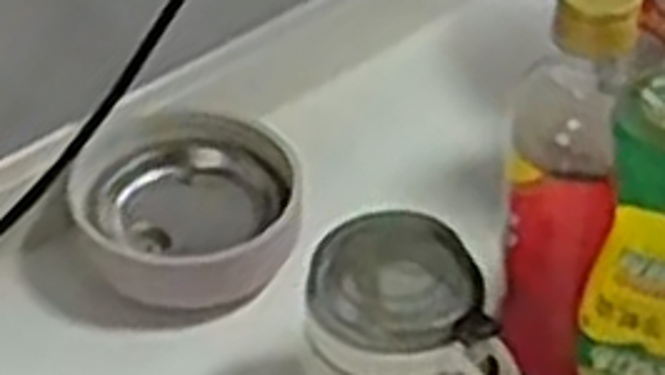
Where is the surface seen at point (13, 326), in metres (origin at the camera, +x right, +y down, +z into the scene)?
(-0.164, 0.072, 0.847)

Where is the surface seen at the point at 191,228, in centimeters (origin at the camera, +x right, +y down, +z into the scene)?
(-7.5, 2.2, 87.7)

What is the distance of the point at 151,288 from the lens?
851 mm

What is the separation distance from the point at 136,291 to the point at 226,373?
74 millimetres

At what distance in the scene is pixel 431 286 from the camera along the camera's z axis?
769 mm

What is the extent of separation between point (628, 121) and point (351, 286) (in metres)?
0.17

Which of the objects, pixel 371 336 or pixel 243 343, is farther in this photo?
pixel 243 343

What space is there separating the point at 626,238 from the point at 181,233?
30.0 centimetres

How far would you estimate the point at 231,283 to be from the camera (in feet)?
2.77

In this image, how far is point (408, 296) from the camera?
77.1 cm

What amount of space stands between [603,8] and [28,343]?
35.8cm

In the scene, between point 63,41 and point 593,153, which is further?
point 63,41

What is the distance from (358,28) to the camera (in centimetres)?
108.6

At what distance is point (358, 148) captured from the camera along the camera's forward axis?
978mm

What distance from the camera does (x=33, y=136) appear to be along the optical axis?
0.88 meters

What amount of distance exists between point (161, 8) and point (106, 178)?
10.0cm

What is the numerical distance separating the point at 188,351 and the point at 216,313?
1.07 inches

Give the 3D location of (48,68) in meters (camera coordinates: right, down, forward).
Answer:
(-0.150, -0.063, 0.880)

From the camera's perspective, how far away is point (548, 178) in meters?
0.70

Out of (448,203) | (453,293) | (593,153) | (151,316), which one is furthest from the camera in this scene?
(448,203)

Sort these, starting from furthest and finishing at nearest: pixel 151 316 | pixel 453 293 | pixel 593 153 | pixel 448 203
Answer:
pixel 448 203, pixel 151 316, pixel 453 293, pixel 593 153

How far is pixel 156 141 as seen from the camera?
2.919 ft
